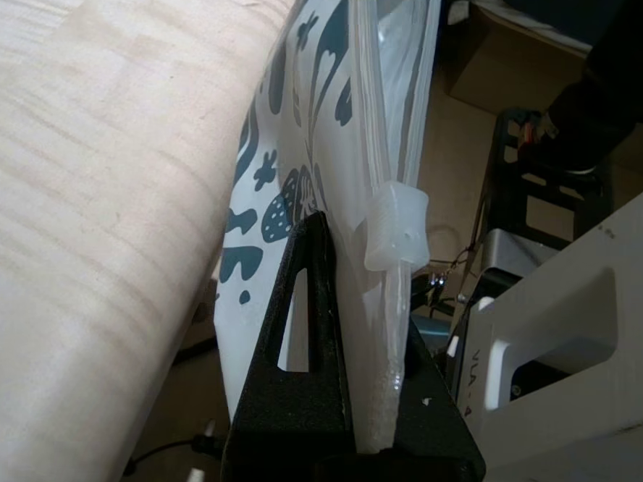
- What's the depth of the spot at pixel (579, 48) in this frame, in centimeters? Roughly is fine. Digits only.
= 120
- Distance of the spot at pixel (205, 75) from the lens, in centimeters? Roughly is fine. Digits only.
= 27
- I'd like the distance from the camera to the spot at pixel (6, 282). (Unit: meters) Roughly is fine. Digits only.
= 0.18
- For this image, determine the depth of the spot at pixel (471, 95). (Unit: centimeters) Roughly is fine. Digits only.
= 148
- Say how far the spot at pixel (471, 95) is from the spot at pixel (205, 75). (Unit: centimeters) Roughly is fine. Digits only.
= 136
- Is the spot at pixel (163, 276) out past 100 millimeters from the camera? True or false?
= True
